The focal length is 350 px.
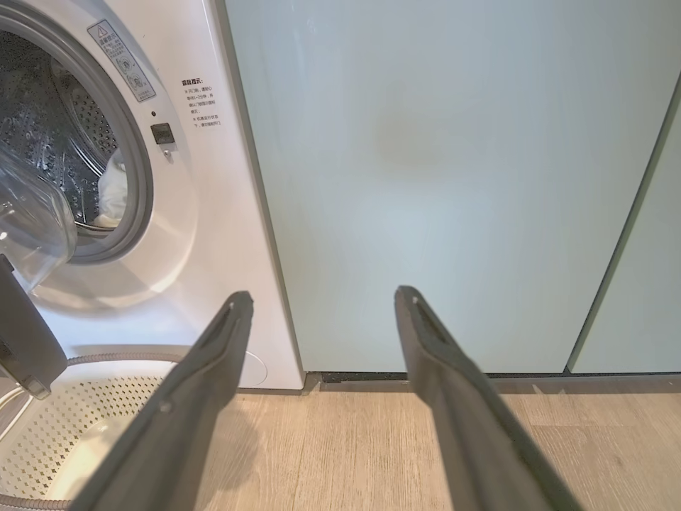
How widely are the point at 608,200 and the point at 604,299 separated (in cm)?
15.5

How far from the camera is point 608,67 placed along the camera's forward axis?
0.319 meters

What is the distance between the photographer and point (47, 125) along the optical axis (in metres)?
0.594

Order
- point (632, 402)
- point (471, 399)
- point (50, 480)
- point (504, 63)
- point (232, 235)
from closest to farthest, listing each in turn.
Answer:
point (471, 399) → point (504, 63) → point (232, 235) → point (50, 480) → point (632, 402)

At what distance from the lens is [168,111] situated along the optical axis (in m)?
0.375

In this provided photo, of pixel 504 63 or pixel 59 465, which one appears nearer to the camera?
pixel 504 63

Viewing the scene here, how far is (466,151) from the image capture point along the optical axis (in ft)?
1.217

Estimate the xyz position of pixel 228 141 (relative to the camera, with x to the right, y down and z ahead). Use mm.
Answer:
(-124, -125, 374)

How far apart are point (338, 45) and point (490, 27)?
135mm

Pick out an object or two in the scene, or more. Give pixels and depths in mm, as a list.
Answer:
- clothes [113,187]: 597 mm

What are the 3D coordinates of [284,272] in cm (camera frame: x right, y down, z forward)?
(-7.8, 2.3, 47.5)

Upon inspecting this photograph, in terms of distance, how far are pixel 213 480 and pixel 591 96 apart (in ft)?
2.321

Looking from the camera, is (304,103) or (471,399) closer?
(471,399)

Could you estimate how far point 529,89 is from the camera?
0.334 meters

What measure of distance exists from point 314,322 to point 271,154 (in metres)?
0.262

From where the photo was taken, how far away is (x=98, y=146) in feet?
2.153

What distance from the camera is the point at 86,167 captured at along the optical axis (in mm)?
655

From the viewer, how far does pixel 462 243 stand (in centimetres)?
43.5
